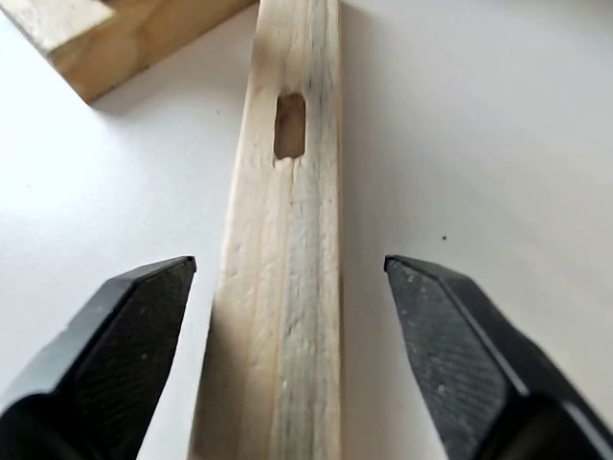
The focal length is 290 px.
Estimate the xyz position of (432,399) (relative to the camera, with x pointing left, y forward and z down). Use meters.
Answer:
(-0.033, 0.072, 0.038)

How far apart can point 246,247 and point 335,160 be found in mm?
45

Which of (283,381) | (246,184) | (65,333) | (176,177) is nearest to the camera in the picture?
(65,333)

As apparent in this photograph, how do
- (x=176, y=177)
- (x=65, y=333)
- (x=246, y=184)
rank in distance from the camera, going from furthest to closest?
(x=176, y=177)
(x=246, y=184)
(x=65, y=333)

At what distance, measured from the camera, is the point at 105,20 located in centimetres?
12.6

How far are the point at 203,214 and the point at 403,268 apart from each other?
81 mm

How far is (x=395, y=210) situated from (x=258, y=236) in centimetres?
6.0

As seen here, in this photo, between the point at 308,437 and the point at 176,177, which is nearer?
the point at 308,437

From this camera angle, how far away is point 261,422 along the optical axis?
7.5cm

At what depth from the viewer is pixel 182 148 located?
0.436 ft

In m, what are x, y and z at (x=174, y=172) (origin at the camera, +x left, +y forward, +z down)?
(0.054, 0.129, -0.033)

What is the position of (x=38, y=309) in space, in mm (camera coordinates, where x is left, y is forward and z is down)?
(96, 108, 23)

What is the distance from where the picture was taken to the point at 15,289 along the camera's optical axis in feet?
0.362

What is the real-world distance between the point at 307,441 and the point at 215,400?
26 mm

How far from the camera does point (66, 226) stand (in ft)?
0.394

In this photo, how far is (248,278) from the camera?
0.298 feet

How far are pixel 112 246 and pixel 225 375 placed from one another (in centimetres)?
7.4

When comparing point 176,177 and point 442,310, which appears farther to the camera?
point 176,177

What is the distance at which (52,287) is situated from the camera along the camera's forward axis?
111 millimetres

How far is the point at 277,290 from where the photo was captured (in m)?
0.088

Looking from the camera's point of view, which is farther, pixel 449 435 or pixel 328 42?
pixel 328 42

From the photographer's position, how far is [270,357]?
81 millimetres

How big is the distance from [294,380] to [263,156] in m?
0.076
